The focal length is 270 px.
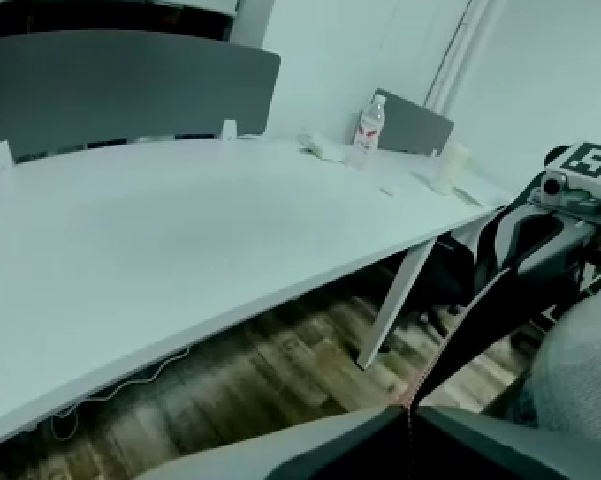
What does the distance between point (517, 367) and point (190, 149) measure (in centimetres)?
176.9

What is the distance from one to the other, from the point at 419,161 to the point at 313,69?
66.1 cm

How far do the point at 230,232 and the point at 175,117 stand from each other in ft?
1.450

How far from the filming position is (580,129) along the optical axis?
0.903m

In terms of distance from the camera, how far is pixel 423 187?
2.695 ft

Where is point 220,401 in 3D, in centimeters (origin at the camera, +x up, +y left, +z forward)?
(-54.7, 31.6, 88.0)

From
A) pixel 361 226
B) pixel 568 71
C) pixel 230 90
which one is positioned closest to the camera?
pixel 361 226

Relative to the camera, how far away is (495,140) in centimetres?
128.9

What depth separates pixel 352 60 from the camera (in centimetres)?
93.7

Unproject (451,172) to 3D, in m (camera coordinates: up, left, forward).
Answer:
(0.242, -0.476, 0.775)

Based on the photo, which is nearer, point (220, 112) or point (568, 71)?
point (220, 112)

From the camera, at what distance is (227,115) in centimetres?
73.6

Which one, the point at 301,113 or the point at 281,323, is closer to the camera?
the point at 301,113

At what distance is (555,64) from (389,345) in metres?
1.852

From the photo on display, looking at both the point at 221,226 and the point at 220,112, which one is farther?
the point at 220,112

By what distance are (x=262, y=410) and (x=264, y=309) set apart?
0.763m

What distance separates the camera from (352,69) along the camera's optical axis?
0.961 meters

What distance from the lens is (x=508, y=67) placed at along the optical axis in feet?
3.747

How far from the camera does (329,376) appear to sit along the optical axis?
0.998m

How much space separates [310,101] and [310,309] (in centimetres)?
91.1

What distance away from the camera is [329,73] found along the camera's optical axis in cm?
91.8

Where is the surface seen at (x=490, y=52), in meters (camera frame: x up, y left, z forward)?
(1.216, -1.018, 1.194)

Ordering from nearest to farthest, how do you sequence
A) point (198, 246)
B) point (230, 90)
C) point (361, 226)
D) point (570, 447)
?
point (570, 447) < point (198, 246) < point (361, 226) < point (230, 90)
